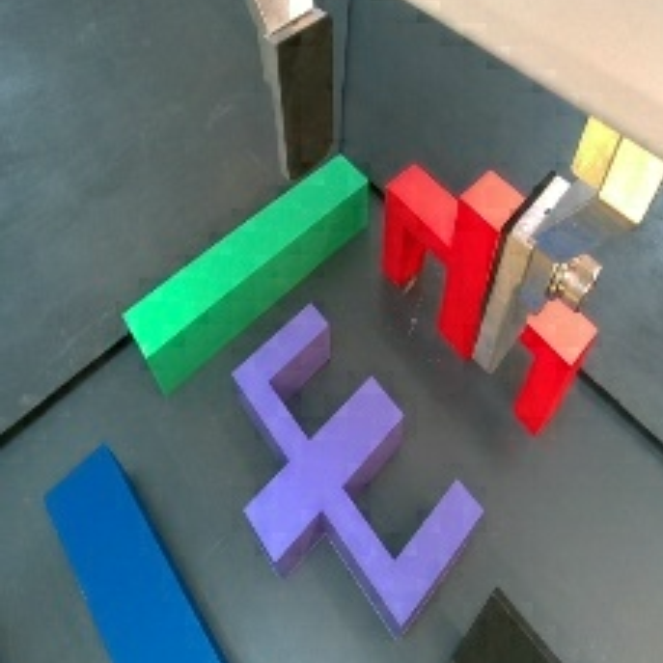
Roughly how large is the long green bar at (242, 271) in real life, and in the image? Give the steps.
Actual size ≈ 19.6 cm
Edge pixels: (145, 355), (358, 172)
Apparent size = √((358 − 145)² + (355 − 172)²) = 281 px
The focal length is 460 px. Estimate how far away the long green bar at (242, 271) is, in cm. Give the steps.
Depth = focal length × actual size ÷ apparent size = 460 × 19.6 ÷ 281 = 32.1 cm
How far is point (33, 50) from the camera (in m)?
0.303
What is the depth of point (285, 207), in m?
0.361
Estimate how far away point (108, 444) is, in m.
0.305
